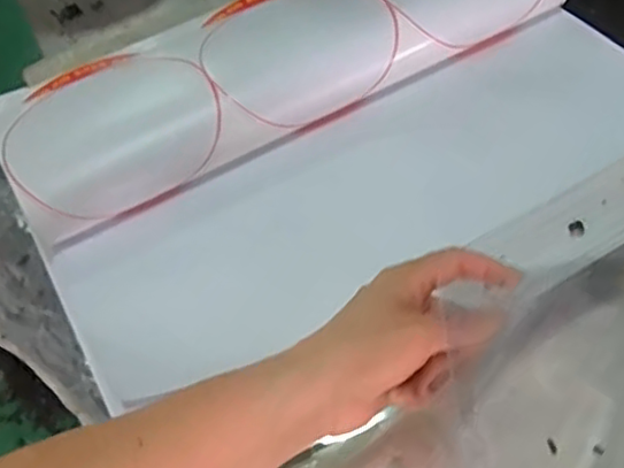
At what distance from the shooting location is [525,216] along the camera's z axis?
480 millimetres

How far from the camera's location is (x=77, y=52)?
58.2 centimetres

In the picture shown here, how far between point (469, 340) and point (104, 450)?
17.0cm

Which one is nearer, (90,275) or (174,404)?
(174,404)

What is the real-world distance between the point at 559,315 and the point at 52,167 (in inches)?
13.78

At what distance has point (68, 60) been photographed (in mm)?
571

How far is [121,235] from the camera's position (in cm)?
49.4

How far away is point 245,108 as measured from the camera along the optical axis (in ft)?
1.673

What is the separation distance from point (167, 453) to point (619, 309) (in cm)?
28.2

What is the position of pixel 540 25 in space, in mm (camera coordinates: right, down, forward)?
(183, -166, 570)

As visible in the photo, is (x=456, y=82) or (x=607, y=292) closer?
(x=607, y=292)

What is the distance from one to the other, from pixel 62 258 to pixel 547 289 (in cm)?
32.2

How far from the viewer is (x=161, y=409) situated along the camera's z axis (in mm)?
313

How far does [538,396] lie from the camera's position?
0.392m

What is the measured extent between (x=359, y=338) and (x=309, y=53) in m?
0.293

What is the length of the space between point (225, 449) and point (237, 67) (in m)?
0.302

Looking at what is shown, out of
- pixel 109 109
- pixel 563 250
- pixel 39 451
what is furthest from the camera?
pixel 109 109

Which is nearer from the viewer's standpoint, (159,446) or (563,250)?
(159,446)

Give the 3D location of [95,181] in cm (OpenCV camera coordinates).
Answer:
(-14.9, -3.6, 50.3)

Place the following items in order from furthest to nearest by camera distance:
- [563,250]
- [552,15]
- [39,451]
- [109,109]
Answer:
[552,15] > [109,109] > [563,250] > [39,451]

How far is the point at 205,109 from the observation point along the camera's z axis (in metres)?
0.509

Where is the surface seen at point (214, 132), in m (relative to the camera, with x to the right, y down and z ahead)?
(-0.067, -0.070, 0.504)

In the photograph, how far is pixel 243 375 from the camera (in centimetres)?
31.6
